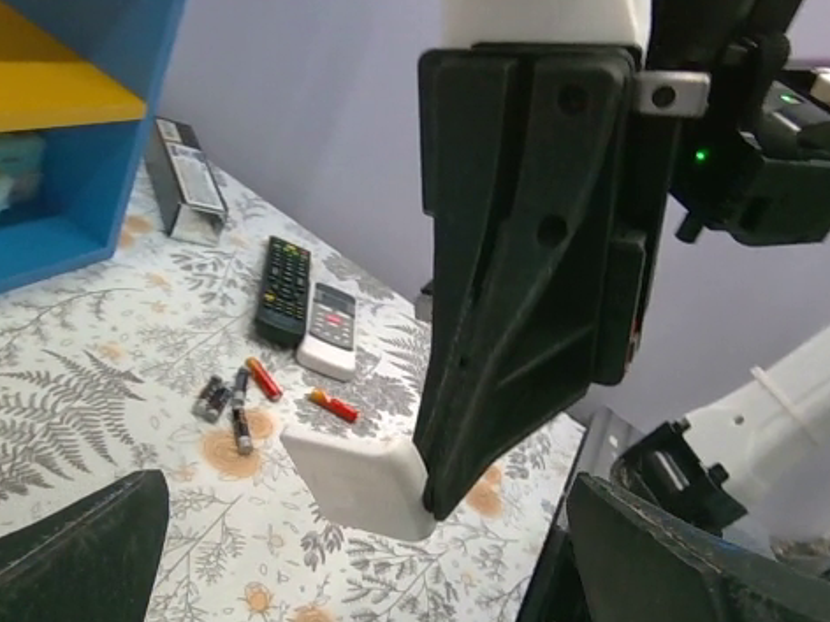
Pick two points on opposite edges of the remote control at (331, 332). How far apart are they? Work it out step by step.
Physical span ≈ 4.5 cm
Edges: (308, 326), (354, 338)
Apparent span = √((354 − 308)² + (338 − 326)²) = 48 px
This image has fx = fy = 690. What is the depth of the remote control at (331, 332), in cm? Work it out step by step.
Depth = focal length × physical span ÷ apparent span = 690 × 4.5 ÷ 48 = 64.7 cm
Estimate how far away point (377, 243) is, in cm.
83.9
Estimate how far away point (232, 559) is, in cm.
42.5
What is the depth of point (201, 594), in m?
0.397
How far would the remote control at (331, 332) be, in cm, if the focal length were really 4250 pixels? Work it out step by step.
Depth = focal length × physical span ÷ apparent span = 4250 × 4.5 ÷ 48 = 398.4 cm
